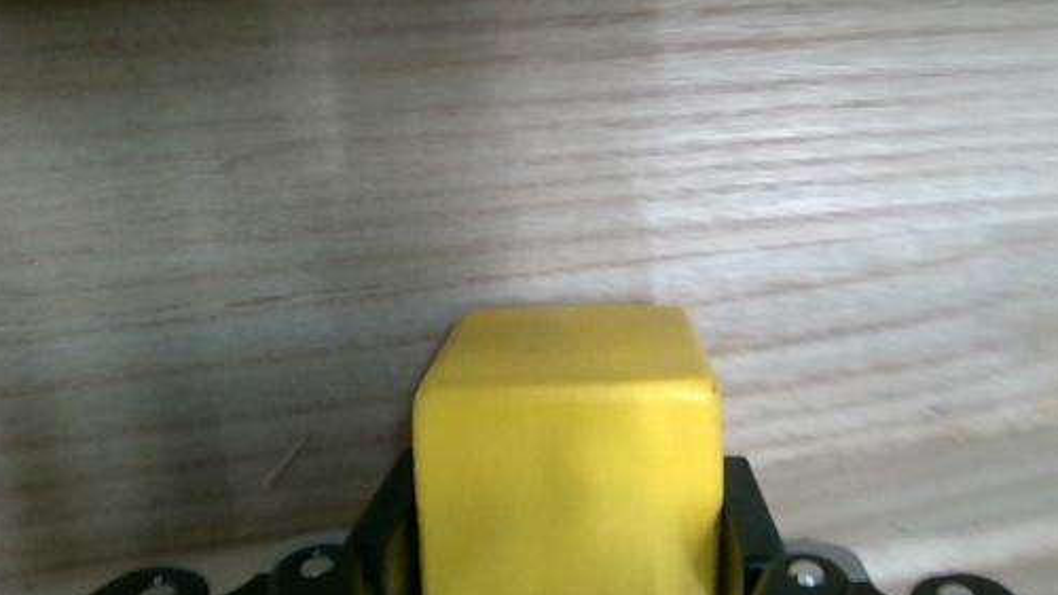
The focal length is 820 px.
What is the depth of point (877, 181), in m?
0.194
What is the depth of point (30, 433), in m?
0.174
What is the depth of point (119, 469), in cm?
17.7
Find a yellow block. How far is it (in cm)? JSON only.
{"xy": [568, 420], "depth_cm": 13.0}
